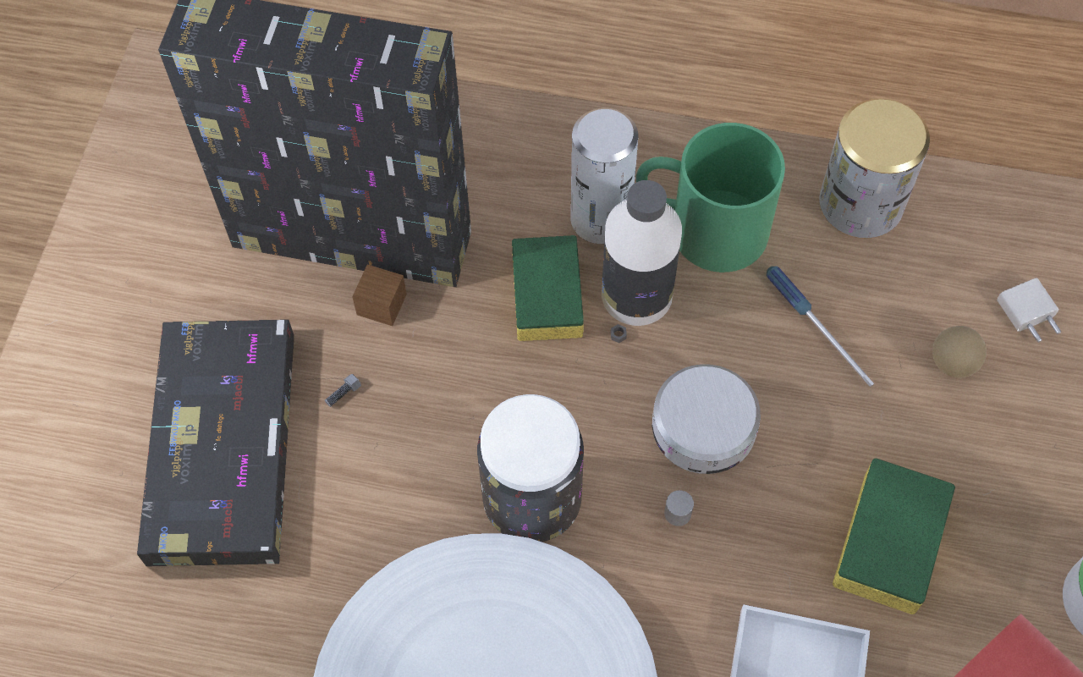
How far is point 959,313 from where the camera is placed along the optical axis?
1263 mm

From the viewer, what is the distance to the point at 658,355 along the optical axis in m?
1.247

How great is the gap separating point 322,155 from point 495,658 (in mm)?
404

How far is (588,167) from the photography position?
3.917ft

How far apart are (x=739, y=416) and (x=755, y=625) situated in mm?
164

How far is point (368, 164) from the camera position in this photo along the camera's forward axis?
1.132 metres

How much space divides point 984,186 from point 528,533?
1.718 ft

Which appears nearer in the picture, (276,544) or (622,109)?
(276,544)

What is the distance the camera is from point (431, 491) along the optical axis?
1193mm

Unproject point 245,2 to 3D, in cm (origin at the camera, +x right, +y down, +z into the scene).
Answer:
(-21.3, -24.2, 107.3)

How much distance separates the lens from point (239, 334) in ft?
4.019

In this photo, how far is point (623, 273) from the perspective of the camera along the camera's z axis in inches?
46.84

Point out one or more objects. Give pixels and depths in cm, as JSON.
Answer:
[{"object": "cube", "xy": [379, 294], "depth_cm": 123.8}, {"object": "box", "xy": [326, 134], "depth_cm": 110.7}]

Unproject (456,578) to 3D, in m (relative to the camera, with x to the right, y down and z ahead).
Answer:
(-0.065, 0.185, 1.147)

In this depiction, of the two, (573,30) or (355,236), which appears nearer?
(355,236)

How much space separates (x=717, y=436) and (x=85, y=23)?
158.9 cm

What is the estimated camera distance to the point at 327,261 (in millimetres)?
1285

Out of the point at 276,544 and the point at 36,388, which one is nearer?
the point at 276,544
